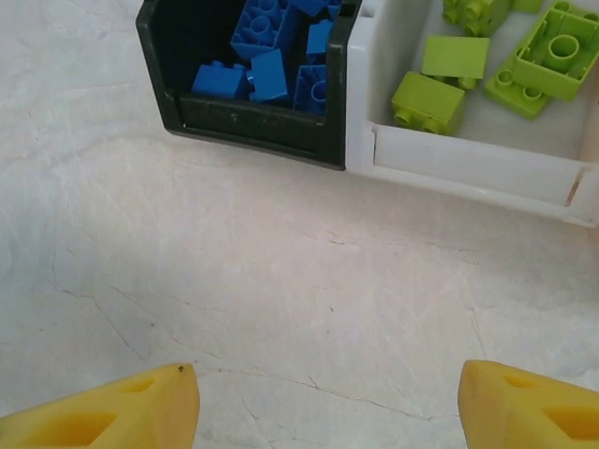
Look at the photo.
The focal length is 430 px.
1. Quick question, how long is the small blue plastic brick at pixel x=215, y=81?
1.3 inches
2. What's the depth of the small blue plastic brick at pixel x=215, y=81 in this frame?
10.0 inches
